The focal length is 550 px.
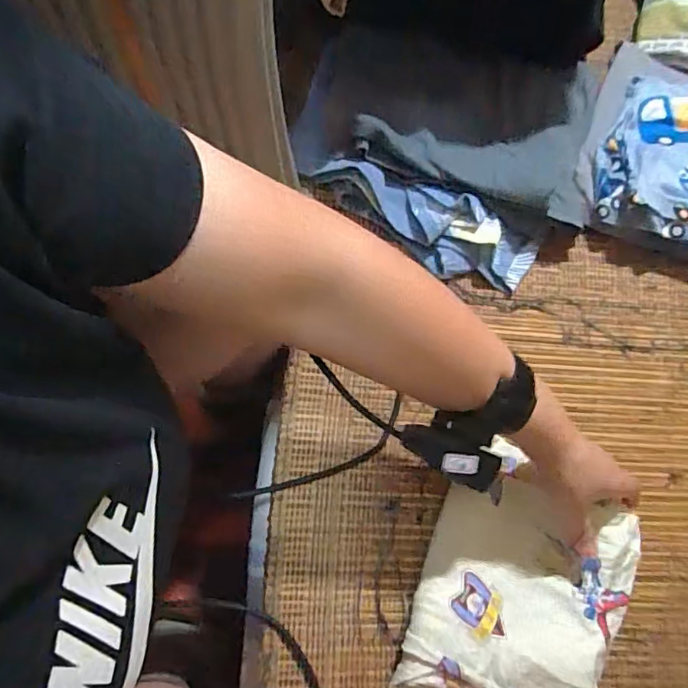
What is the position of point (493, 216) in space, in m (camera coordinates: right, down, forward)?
(0.142, -0.117, 0.518)

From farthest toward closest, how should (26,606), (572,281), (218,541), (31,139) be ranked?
(218,541) → (572,281) → (26,606) → (31,139)

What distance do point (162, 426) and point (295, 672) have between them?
0.807ft

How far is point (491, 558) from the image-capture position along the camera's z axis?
43.8cm

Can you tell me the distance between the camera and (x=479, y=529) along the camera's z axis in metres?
0.446

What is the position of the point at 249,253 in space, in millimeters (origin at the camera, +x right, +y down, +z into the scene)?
(-44, -42, 282)

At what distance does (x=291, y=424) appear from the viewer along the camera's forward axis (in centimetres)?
47.0

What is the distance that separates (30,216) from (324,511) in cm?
32.4

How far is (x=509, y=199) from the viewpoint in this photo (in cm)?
50.2

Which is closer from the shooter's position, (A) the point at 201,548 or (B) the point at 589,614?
(B) the point at 589,614

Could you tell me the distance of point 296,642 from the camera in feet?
1.375

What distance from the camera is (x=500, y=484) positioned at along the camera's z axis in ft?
1.507

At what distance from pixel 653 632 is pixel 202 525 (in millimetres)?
544

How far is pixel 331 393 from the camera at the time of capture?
48.3cm

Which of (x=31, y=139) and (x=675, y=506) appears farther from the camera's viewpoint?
(x=675, y=506)

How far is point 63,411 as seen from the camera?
0.808 ft

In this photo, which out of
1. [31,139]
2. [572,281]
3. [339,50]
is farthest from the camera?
[339,50]

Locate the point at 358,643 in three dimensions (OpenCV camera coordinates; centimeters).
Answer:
(1.3, 24.2, 42.5)

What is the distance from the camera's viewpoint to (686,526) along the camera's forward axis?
46.1 centimetres

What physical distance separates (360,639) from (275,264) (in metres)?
0.314

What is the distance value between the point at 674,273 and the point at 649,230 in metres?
0.055

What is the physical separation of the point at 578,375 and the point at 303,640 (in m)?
0.339
